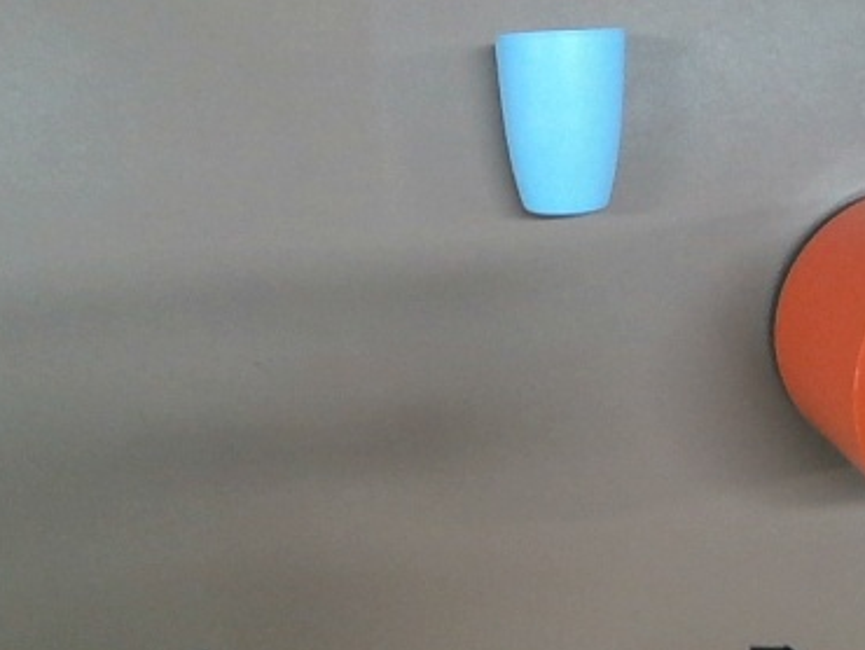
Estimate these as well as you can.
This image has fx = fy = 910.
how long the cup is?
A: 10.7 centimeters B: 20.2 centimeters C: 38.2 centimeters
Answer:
A
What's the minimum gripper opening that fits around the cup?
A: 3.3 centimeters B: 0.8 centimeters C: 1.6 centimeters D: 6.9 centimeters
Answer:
D
